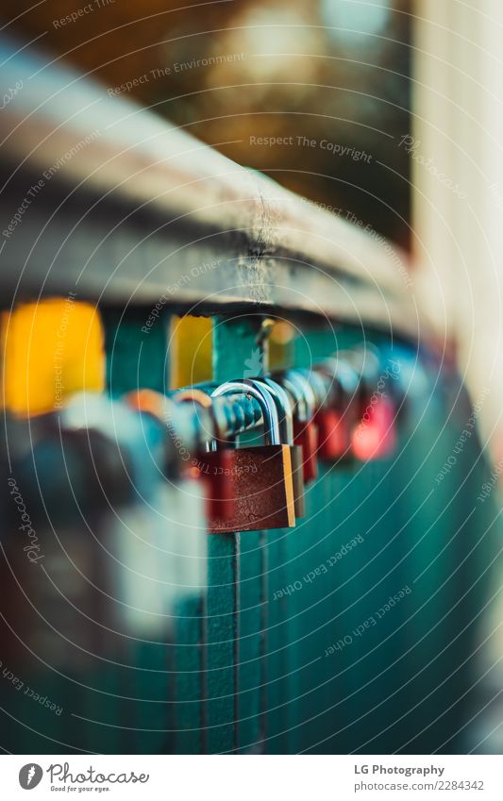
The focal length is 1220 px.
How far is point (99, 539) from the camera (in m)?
0.66
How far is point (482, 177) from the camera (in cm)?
82.0
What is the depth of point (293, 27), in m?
0.81
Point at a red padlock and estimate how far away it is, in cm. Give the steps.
Location: (212, 462)
Endpoints: (194, 389), (226, 519)
Size in the image = √((226 − 194)² + (519 − 389)²) = 134 px
Real size ≈ 6.3 cm
Depth = focal length × real size ÷ size in the image = 1220 × 6.3 ÷ 134 = 57.4 cm
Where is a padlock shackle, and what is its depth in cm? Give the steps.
Location: (262, 403)
Endpoints: (231, 381), (280, 443)
Size in the image = √((280 − 231)² + (443 − 381)²) = 79 px
Real size ≈ 3.8 cm
Depth = focal length × real size ÷ size in the image = 1220 × 3.8 ÷ 79 = 58.7 cm
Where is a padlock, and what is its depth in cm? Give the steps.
Location: (259, 473)
Endpoints: (257, 388), (260, 527)
Size in the image = √((260 − 257)² + (527 − 388)²) = 139 px
Real size ≈ 6.6 cm
Depth = focal length × real size ÷ size in the image = 1220 × 6.6 ÷ 139 = 57.9 cm
